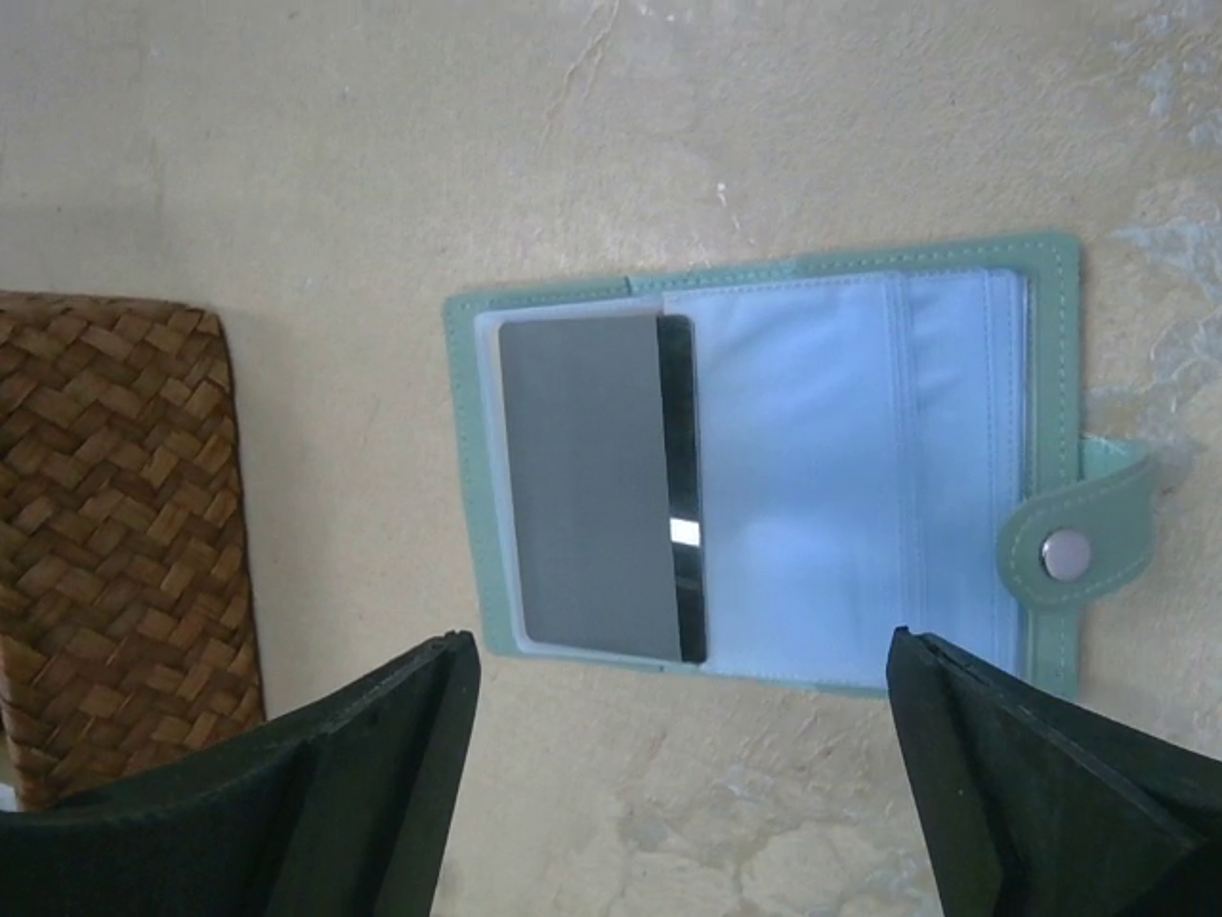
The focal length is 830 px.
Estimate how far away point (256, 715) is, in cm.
29.9
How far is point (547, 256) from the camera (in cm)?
22.1
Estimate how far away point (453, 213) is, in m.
0.230
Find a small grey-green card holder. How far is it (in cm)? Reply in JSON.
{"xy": [783, 469], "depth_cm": 20.1}
